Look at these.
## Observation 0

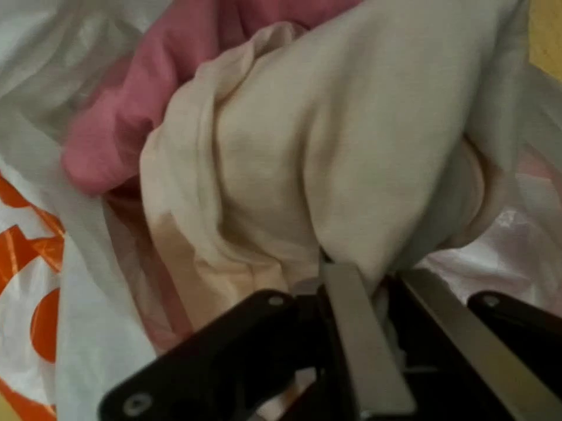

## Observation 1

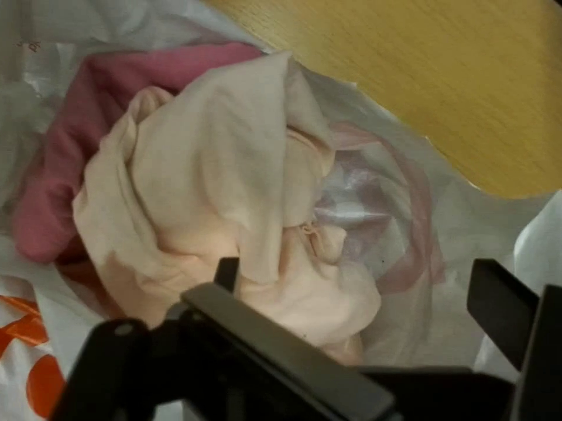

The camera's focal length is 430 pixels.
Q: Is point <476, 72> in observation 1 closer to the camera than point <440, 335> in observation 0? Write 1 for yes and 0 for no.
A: 0
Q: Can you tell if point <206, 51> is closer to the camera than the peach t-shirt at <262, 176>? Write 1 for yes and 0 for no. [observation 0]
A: 0
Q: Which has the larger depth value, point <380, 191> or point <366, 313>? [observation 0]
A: point <380, 191>
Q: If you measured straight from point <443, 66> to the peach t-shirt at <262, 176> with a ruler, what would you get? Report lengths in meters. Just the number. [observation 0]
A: 0.061
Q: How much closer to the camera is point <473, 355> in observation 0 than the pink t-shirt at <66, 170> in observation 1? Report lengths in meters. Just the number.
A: 0.139
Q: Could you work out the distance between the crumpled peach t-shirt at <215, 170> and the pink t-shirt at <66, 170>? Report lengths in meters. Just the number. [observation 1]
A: 0.082
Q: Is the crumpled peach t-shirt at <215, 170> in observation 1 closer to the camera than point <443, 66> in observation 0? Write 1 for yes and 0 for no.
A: 0
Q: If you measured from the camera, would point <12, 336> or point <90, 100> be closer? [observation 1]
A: point <90, 100>
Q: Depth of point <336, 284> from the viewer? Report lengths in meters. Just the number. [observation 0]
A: 0.120
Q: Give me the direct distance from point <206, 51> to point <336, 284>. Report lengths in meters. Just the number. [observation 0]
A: 0.108
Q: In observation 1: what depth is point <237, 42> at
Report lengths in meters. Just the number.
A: 0.244
